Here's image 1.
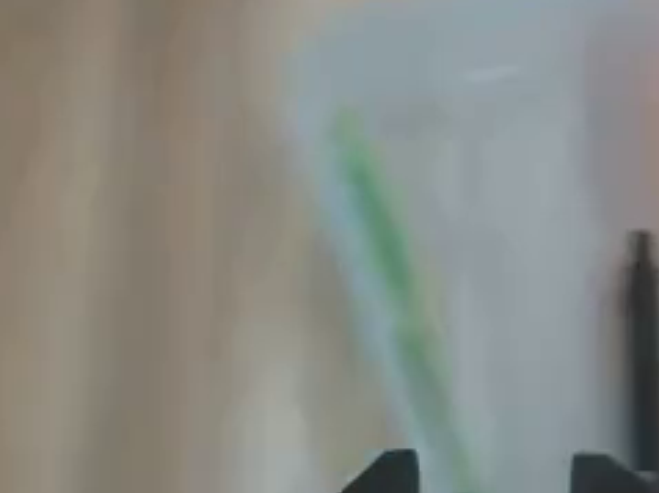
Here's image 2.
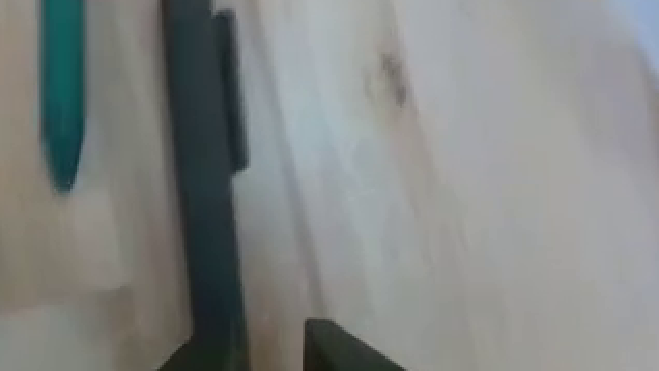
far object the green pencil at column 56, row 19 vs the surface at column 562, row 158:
The surface at column 562, row 158
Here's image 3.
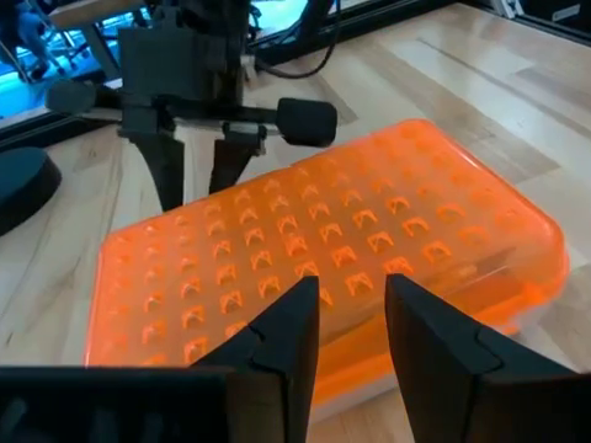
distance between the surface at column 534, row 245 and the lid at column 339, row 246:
7.7 cm
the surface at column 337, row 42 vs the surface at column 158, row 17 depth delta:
30.3 cm
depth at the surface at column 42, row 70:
375.8 cm
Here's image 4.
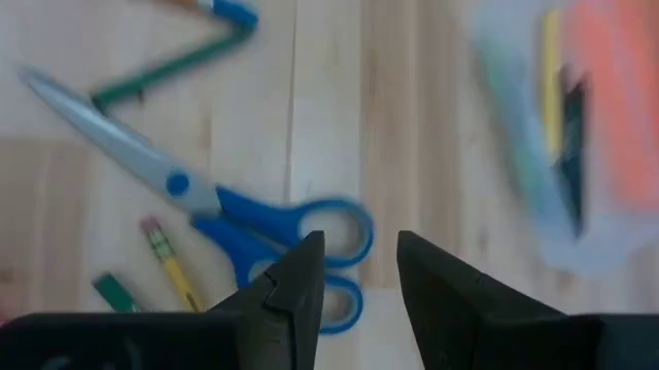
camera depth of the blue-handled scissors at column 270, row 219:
17.1 cm
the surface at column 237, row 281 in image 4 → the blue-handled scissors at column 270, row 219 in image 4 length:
3.5 cm
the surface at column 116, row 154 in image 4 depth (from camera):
15.3 cm
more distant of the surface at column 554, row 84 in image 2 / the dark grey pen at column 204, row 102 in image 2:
The surface at column 554, row 84 in image 2
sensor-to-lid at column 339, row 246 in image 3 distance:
17.1 cm
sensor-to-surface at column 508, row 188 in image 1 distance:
24.1 cm
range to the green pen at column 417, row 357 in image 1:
21.7 cm
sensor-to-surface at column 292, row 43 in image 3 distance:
54.0 cm
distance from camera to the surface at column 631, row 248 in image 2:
15.0 cm
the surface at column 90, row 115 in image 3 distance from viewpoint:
27.1 cm
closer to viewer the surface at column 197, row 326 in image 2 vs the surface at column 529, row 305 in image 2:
The surface at column 197, row 326 in image 2
